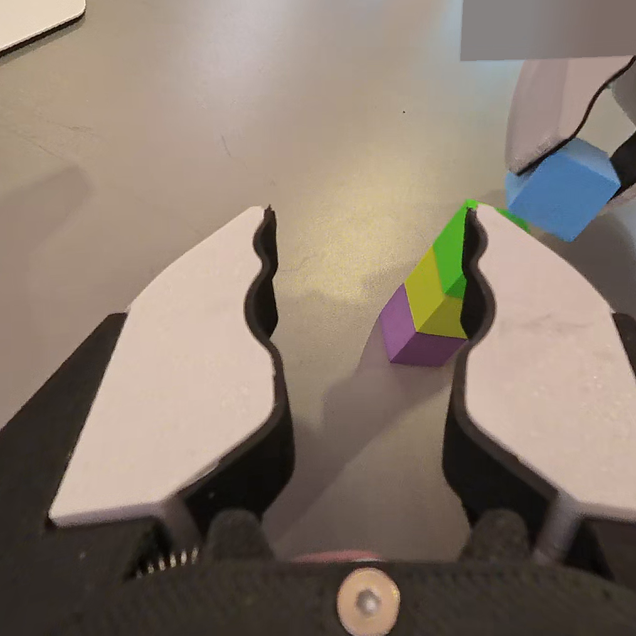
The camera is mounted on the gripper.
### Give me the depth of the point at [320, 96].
Roughly 32.7cm.

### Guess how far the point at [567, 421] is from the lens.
Roughly 7.0cm.

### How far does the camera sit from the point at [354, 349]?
Roughly 21.4cm.

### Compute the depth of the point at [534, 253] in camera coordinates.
Roughly 10.1cm.

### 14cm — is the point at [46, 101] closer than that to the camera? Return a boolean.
False

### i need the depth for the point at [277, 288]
Roughly 22.0cm.

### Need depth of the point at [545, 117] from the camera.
Roughly 13.2cm.

